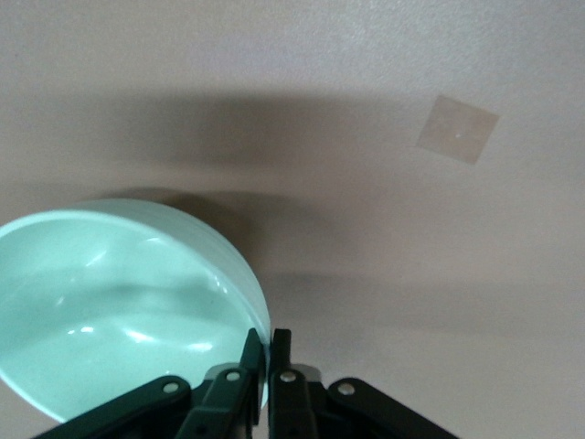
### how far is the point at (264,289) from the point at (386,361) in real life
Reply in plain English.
Straight line: 8.8cm.

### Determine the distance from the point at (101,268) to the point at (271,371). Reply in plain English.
It's about 10.8cm.

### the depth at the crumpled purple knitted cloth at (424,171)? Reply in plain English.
I can't answer that: there isn't a crumpled purple knitted cloth in the photo.

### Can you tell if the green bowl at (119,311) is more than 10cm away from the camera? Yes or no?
yes

